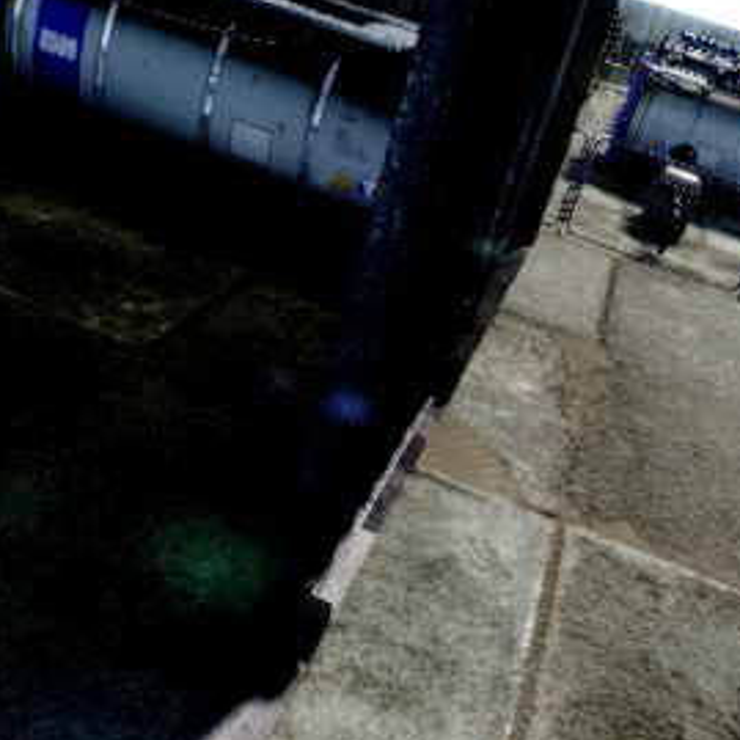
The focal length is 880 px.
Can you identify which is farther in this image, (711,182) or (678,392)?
(711,182)

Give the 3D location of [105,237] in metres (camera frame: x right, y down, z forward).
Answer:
(-3.18, -1.64, 10.88)

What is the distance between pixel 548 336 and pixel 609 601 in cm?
500

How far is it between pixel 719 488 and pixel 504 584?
3474 mm

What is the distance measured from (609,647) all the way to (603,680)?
14.4 inches

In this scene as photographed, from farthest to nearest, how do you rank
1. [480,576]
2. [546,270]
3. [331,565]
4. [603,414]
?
[546,270], [603,414], [480,576], [331,565]

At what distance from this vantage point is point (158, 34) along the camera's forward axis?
458 inches

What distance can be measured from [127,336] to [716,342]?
8747 mm

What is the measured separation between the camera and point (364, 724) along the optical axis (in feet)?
18.7

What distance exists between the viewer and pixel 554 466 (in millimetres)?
8889

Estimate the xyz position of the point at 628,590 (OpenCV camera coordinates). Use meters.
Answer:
(2.22, 1.85, 7.47)

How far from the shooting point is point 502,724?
234 inches

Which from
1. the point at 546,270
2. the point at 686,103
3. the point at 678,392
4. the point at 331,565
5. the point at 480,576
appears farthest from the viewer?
the point at 686,103

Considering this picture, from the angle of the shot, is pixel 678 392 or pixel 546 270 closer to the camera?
pixel 678 392

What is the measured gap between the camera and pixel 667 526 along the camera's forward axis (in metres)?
8.44

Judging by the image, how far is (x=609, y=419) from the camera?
10.1 metres

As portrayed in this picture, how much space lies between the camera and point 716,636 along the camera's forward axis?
722cm

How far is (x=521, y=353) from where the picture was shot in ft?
36.1

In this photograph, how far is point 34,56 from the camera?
1231cm

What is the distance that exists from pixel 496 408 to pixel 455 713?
4.21m

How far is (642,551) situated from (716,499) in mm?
1634

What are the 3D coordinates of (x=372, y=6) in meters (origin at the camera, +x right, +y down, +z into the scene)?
(0.07, -5.92, 13.98)

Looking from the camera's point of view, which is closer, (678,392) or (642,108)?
(678,392)
